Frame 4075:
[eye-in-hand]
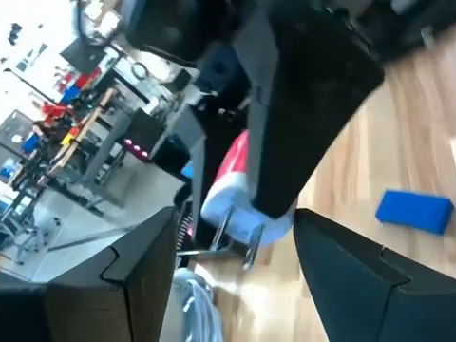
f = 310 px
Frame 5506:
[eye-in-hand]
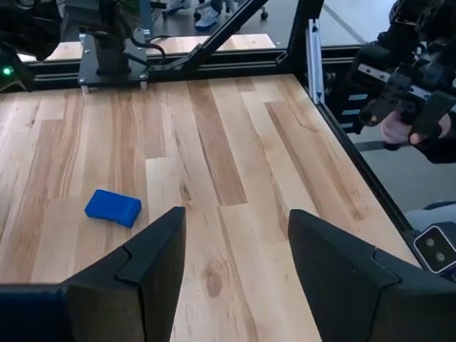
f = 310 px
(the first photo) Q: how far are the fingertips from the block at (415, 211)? 275 millimeters
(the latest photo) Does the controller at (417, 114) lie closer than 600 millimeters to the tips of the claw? yes
